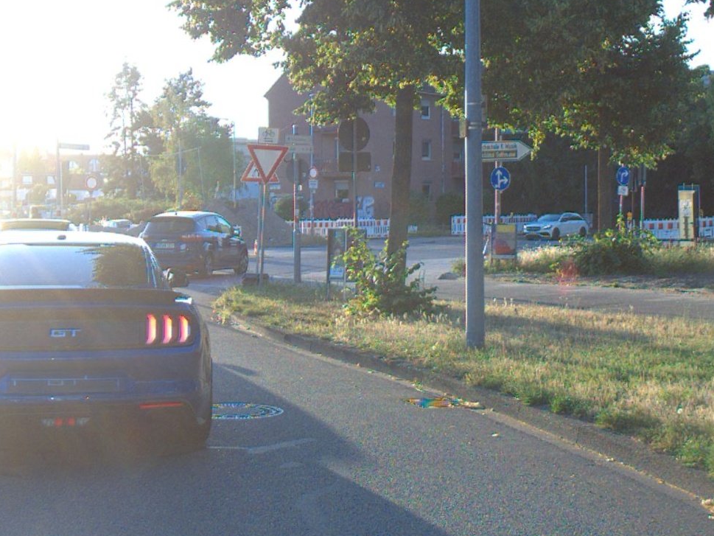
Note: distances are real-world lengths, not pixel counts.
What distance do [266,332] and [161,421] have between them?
8.56 m

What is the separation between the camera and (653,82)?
2776 centimetres

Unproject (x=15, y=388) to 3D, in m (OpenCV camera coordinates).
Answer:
(-1.92, 0.64, 6.72)

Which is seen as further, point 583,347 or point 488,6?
point 488,6

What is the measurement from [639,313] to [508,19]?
4.38 meters

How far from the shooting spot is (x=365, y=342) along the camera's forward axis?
42.6 ft

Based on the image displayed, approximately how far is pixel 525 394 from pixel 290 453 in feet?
7.84

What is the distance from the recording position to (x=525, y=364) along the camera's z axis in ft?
35.4

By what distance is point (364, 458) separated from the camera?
25.0ft

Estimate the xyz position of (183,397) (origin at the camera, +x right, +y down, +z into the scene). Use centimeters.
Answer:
(-102, 73, 703)

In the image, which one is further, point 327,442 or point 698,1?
point 698,1

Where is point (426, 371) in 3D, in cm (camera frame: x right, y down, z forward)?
(64, 92, 1116)

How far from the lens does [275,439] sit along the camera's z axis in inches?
323

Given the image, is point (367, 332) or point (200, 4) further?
point (200, 4)

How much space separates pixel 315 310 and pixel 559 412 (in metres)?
9.29

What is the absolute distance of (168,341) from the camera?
23.0ft

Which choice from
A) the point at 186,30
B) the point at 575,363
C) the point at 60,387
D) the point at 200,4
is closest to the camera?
the point at 60,387

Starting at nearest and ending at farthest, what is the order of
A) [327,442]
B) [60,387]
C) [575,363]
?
[60,387]
[327,442]
[575,363]

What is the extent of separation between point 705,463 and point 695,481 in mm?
146

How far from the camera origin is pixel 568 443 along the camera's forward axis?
8124 mm

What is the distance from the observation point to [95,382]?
6836 millimetres

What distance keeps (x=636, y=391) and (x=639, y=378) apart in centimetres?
60

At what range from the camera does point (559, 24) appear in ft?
47.4
